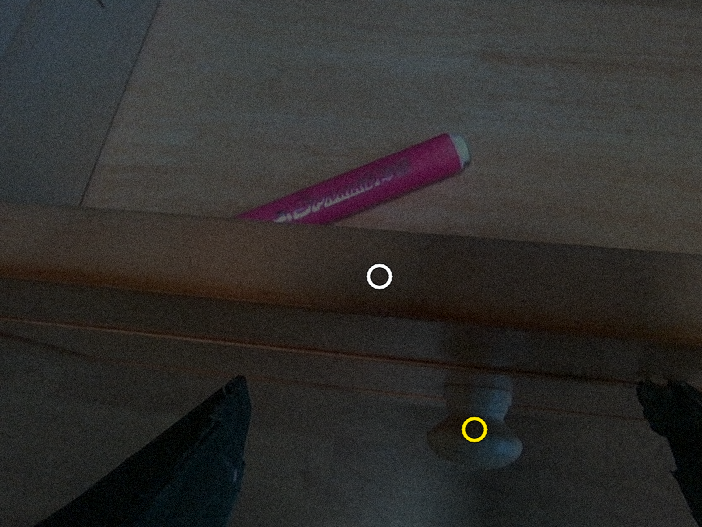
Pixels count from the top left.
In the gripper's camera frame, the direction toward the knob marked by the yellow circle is down.
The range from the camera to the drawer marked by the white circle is 3 inches.
